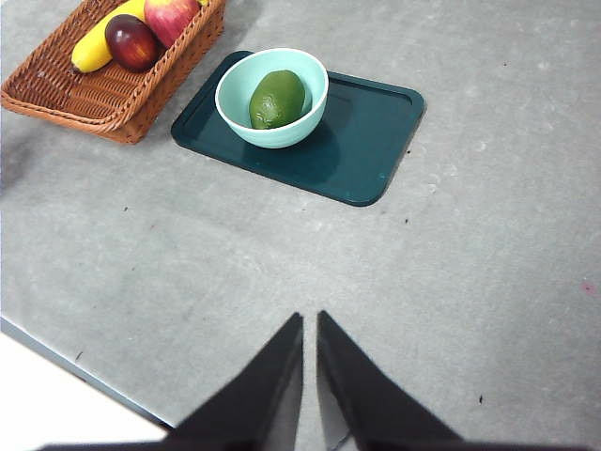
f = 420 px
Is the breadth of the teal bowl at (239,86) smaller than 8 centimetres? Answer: no
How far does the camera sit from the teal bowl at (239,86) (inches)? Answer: Roughly 18.3 inches.
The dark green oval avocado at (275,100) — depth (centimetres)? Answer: Estimated at 43.8 centimetres.
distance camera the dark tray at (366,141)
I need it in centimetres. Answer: About 45.9 centimetres.
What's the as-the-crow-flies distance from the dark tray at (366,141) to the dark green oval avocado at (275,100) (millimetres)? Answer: Just about 107 millimetres.
